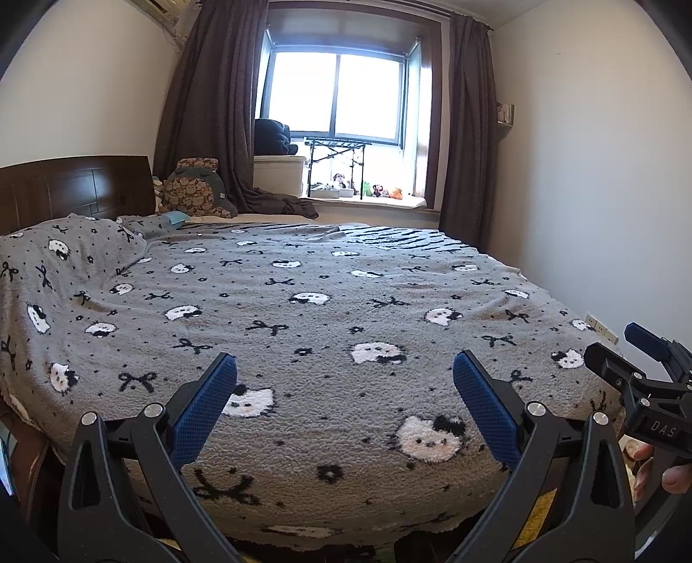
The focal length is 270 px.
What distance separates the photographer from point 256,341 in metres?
0.457

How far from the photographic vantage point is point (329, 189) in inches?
78.58

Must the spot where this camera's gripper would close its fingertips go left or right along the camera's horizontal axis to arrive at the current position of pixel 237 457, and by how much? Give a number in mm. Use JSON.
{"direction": "left", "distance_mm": 126}

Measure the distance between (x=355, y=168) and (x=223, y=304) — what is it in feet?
6.929

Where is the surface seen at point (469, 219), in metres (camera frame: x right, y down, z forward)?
(0.924, -0.444, 1.827)

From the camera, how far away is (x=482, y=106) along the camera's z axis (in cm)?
153.9

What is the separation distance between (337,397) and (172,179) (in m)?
1.824

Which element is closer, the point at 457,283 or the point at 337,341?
the point at 337,341

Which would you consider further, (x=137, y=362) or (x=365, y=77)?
(x=365, y=77)

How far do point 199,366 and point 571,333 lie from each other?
81.6 centimetres

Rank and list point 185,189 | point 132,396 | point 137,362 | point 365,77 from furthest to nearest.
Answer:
point 365,77 → point 185,189 → point 137,362 → point 132,396

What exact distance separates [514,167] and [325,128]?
1.761 meters

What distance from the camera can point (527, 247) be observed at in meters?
1.561

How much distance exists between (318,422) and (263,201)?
168.0 centimetres

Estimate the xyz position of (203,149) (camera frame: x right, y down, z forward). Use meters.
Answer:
(-1.020, -0.922, 1.545)

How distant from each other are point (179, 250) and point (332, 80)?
229.8cm

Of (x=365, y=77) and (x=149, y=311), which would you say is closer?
(x=149, y=311)

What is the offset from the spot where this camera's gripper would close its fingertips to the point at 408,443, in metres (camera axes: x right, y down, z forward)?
(0.075, 0.164, 0.143)

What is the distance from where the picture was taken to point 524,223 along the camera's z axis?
157.9 cm

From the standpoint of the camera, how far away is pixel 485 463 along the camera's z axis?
25.1cm

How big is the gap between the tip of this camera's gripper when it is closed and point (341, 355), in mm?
319

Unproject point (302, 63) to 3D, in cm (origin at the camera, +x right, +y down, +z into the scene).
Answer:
(-44.5, -217.9, 203.0)

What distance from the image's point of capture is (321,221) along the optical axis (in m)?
1.906

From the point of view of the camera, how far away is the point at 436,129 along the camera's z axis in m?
1.765

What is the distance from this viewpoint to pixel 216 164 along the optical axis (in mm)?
1588

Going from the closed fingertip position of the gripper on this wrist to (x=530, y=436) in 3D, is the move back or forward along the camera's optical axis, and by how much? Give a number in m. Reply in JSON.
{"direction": "back", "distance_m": 0.077}

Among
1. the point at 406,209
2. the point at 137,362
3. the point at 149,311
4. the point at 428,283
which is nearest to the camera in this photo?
the point at 137,362
